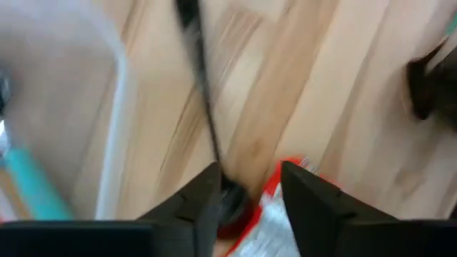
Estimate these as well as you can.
How much space is there between your fingertips and the teal handle @ (x=45, y=203) (cm)? Tell me briefly. 15.5 cm.
